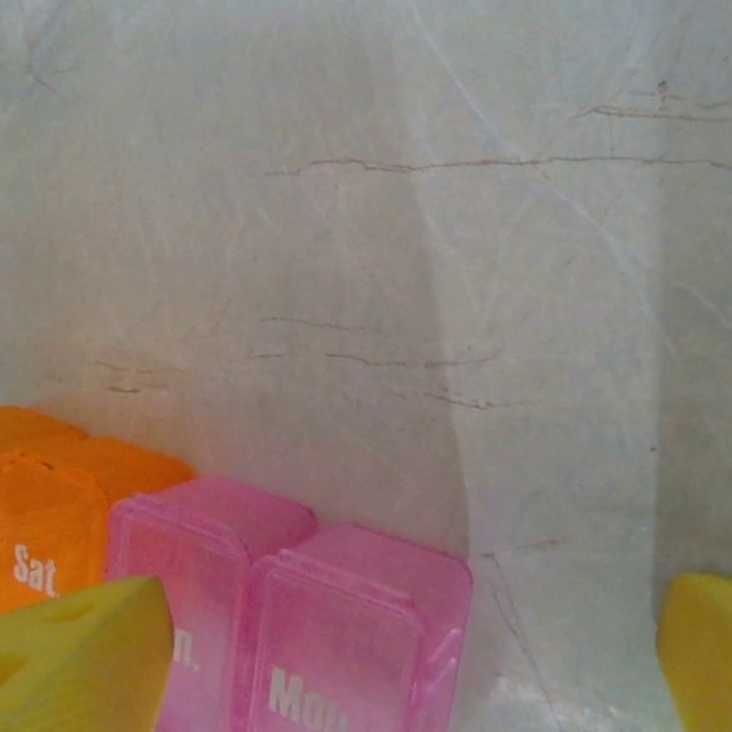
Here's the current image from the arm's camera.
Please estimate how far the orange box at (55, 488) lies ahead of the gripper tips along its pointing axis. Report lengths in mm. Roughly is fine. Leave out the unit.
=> 23
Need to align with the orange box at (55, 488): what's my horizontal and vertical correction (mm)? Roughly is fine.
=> left 61 / up 3
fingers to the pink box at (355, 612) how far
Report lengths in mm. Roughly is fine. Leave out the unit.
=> 9
